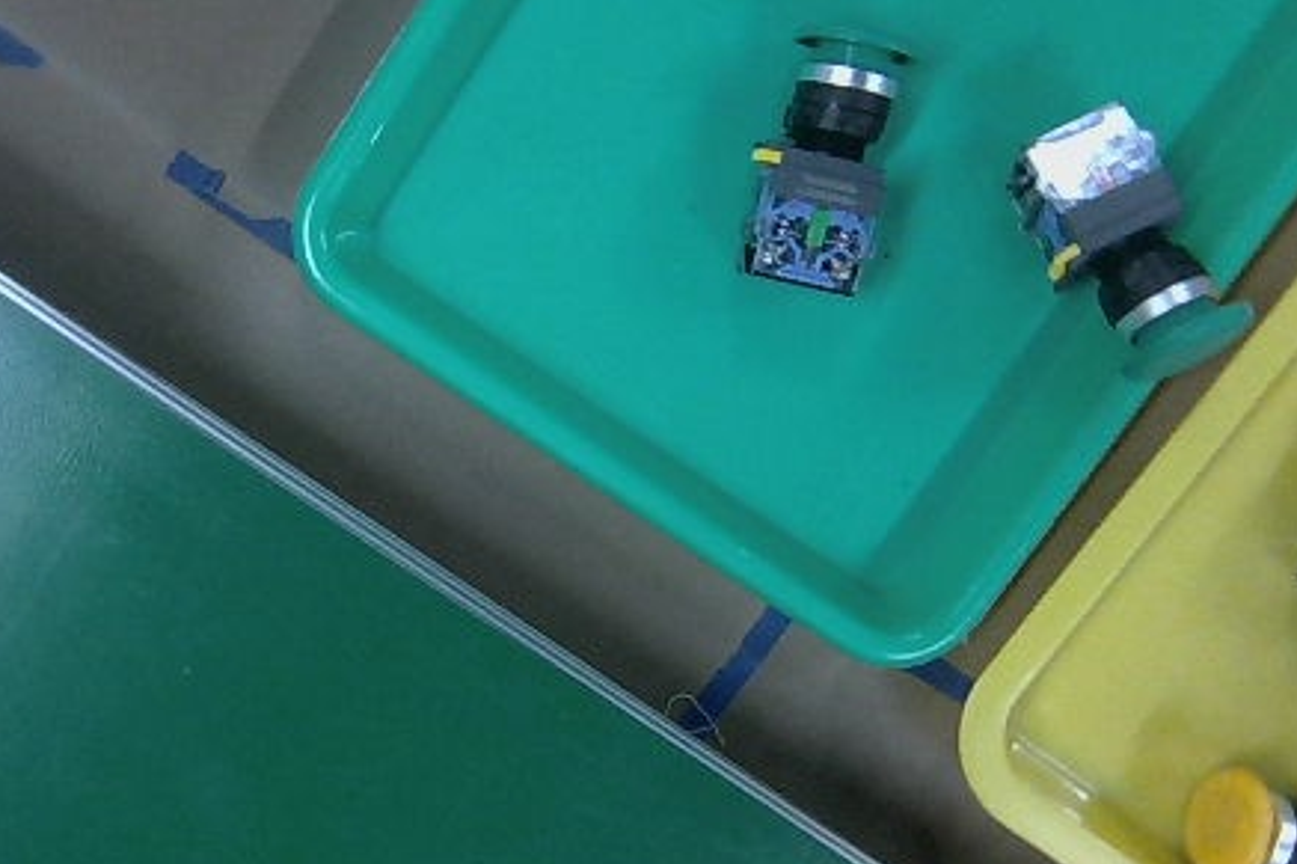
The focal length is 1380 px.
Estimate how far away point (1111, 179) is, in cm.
40.8
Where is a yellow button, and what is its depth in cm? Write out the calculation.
Position in the image: (1236, 815)
Edges: (1194, 791), (1265, 862)
Apparent size = sqrt((1265 - 1194)^2 + (862 - 791)^2) = 100 px
Actual size: about 3.1 cm
Depth = focal length * actual size / apparent size = 1380 * 3.1 / 100 = 42.8 cm
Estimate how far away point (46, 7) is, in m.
0.439
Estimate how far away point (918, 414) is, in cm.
45.2
